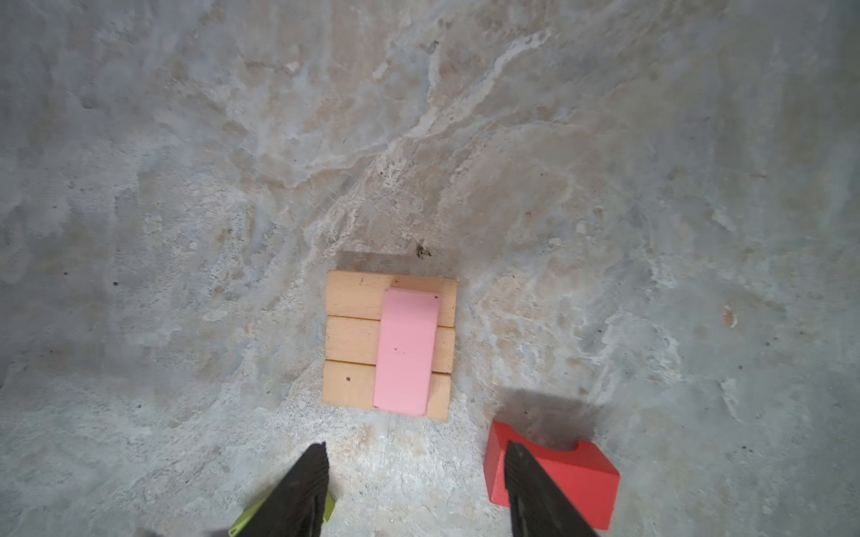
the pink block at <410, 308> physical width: 28mm.
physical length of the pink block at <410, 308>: 60mm.
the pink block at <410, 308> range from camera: 155mm.
